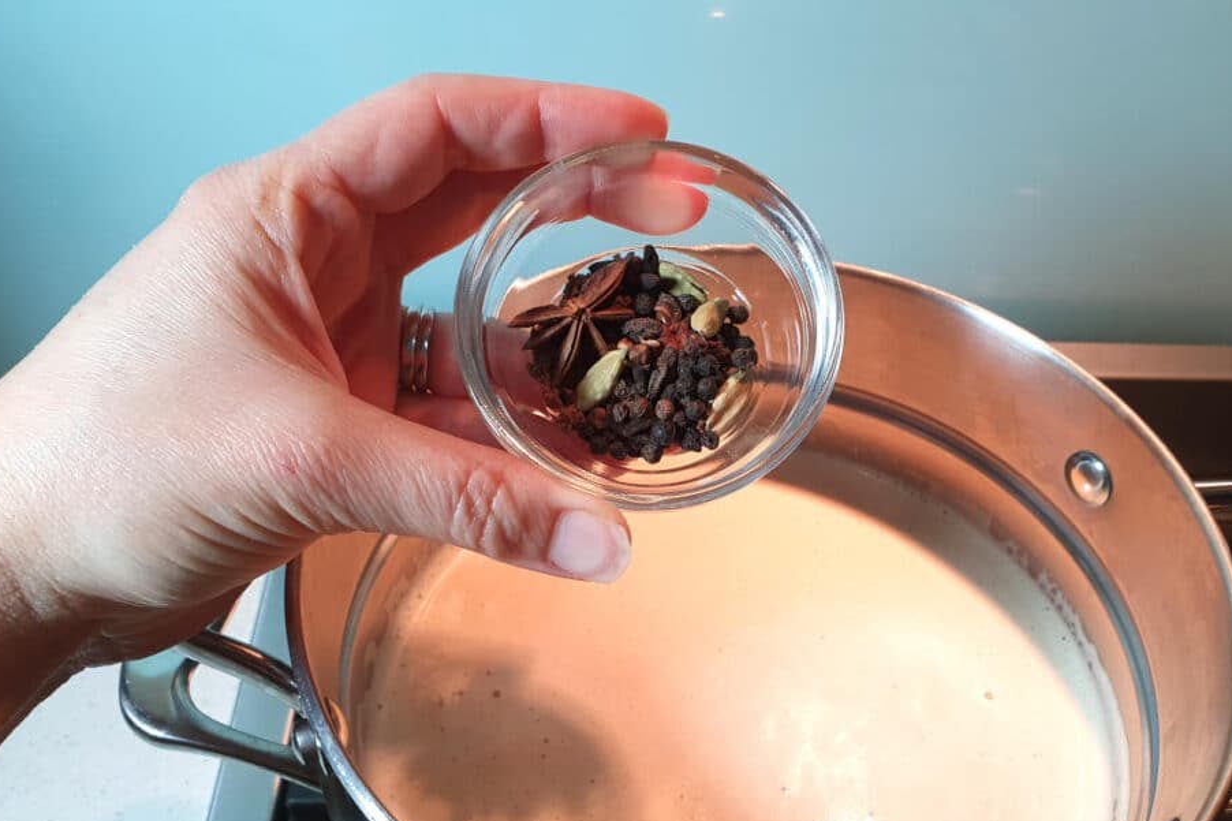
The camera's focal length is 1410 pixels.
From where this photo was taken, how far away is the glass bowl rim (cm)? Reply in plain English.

The camera is 25.8 cm from the glass bowl rim.

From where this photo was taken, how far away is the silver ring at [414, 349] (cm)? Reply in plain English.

The camera is 31.0 cm from the silver ring at [414, 349].

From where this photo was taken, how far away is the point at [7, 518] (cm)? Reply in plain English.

The camera is 23.1 cm from the point at [7, 518].

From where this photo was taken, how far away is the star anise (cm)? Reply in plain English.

The camera is 26.6 cm from the star anise.

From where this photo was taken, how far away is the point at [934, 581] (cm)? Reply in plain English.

The camera is 32.6 cm from the point at [934, 581].

